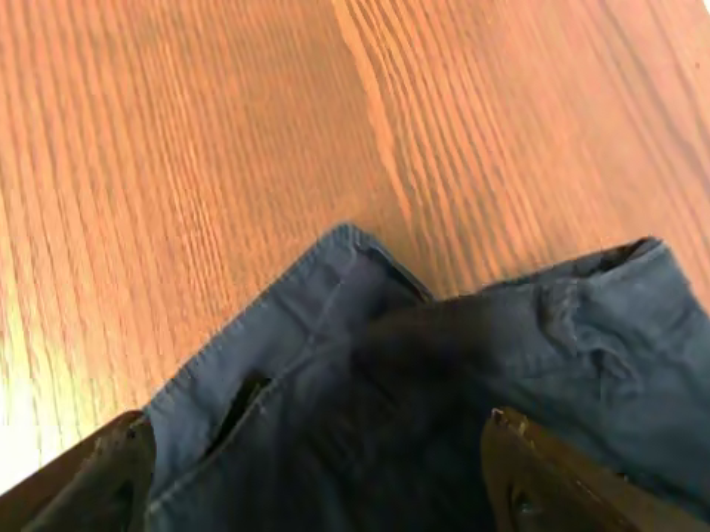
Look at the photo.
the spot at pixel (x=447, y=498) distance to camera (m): 0.19
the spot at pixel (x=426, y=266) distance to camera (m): 0.23
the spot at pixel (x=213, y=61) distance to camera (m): 0.21
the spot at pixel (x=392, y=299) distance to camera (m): 0.21
